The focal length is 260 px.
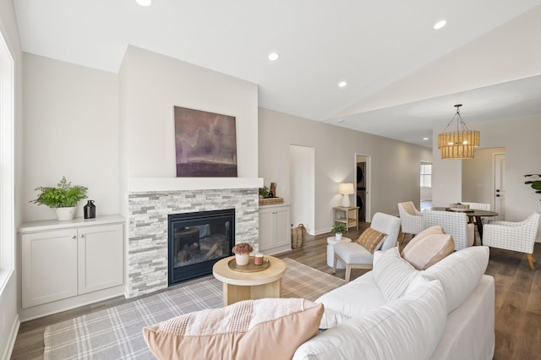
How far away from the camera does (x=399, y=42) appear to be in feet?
12.0

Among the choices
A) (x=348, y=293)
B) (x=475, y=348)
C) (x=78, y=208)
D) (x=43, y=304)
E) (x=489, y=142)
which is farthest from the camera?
(x=489, y=142)

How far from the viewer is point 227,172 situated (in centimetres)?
374

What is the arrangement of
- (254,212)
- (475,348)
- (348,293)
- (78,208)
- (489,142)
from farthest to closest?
(489,142) > (254,212) > (78,208) > (348,293) > (475,348)

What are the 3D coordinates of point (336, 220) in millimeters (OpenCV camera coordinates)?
(1667, 1043, 6543)

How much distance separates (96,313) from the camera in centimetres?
262

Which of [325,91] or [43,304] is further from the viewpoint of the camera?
[325,91]

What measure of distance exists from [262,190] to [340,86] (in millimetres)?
2361

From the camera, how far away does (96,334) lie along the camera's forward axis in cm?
229

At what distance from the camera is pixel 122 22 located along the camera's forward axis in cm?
267

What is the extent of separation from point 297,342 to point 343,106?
527 centimetres

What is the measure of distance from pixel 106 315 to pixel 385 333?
2.78 meters

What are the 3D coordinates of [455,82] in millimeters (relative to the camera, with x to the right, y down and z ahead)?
(2889, -1527, 4023)

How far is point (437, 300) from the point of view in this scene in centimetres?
115

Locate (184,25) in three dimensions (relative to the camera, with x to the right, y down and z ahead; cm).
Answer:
(-94, -169, 282)

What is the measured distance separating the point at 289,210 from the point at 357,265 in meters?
1.84

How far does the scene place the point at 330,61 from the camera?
12.7 feet

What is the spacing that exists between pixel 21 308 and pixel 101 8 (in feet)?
9.84

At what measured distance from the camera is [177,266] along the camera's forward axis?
330cm

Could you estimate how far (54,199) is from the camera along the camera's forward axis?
2.80 metres

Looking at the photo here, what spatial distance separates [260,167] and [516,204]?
5.65m

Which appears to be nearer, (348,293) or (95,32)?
(348,293)

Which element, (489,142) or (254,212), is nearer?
(254,212)
